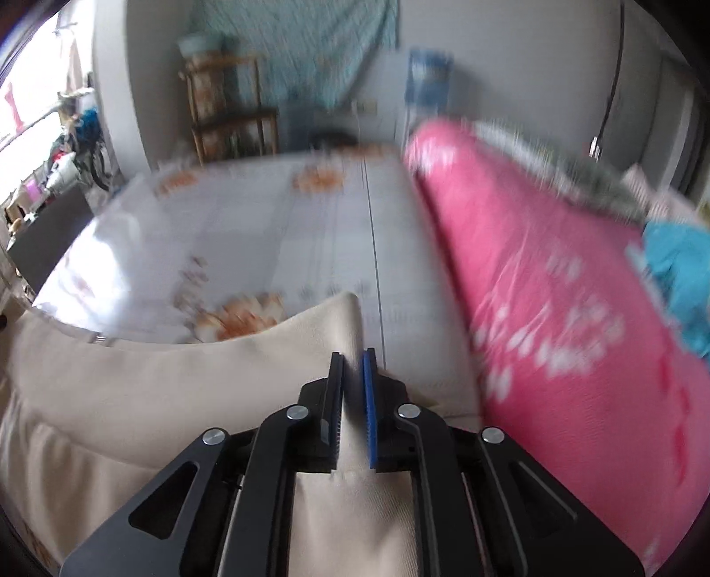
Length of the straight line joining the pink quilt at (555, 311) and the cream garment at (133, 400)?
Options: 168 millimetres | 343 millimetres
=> 343 millimetres
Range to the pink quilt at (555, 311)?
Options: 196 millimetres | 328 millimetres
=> 196 millimetres
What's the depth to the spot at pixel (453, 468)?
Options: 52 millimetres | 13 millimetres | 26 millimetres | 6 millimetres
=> 52 millimetres
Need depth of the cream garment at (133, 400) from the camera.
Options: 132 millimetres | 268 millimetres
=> 132 millimetres
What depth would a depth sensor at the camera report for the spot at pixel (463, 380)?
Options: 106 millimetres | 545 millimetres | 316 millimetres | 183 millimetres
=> 183 millimetres
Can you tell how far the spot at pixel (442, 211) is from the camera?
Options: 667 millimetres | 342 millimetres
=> 342 millimetres
